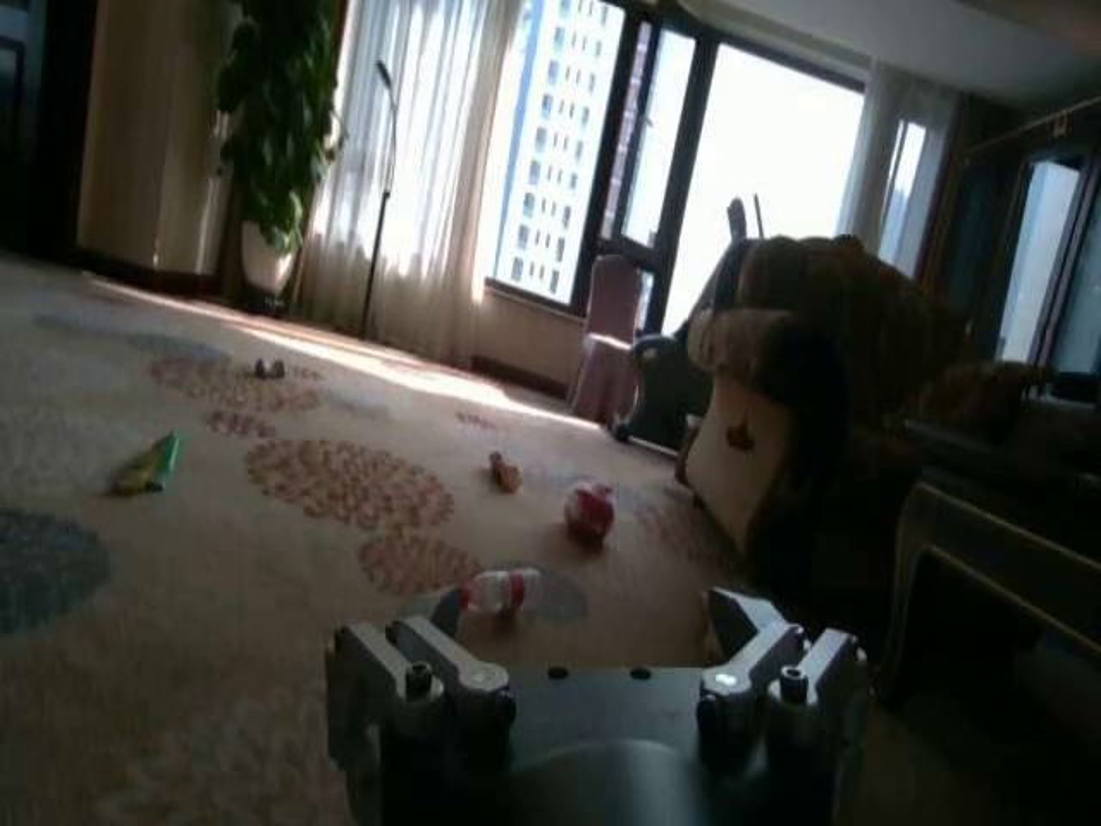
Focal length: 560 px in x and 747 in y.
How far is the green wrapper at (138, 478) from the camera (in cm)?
118.5
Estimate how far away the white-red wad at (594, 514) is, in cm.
166.9
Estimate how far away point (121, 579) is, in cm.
89.3
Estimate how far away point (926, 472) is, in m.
1.292
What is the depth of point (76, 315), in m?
2.198
